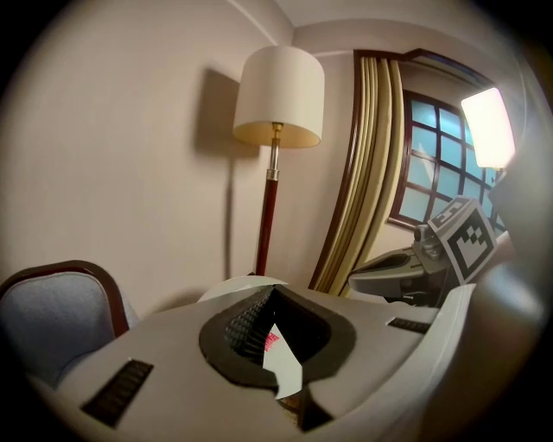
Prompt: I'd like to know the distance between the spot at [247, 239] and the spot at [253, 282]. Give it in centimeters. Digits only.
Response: 54.7

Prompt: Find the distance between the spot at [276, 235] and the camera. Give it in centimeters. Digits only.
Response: 108.2

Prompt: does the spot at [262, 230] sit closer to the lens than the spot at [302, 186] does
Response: Yes.

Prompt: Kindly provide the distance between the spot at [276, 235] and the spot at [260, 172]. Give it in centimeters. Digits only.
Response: 52.3

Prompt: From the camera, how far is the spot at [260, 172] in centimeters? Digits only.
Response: 96.0

